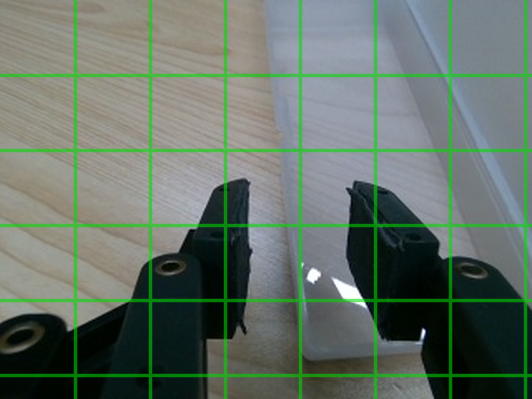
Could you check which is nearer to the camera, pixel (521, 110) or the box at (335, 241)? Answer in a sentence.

Out of pixel (521, 110) and the box at (335, 241), closest to the camera is the box at (335, 241).

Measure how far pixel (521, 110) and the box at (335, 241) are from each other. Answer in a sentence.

Between pixel (521, 110) and the box at (335, 241), the distance is 11.8 cm.

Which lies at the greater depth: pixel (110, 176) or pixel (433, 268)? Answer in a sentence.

In terms of distance to the camera, between pixel (110, 176) and pixel (433, 268) the larger belongs to pixel (110, 176).

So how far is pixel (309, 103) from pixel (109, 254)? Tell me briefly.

The 3D distance between pixel (309, 103) and pixel (109, 254) comes to 10.8 cm.

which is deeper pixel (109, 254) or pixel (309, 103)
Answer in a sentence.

Between pixel (109, 254) and pixel (309, 103), the one lying at greater depth is pixel (309, 103).

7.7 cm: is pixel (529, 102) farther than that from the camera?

Yes

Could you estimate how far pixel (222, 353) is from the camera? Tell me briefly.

Pixel (222, 353) lies at roughly 11.2 cm from the camera.

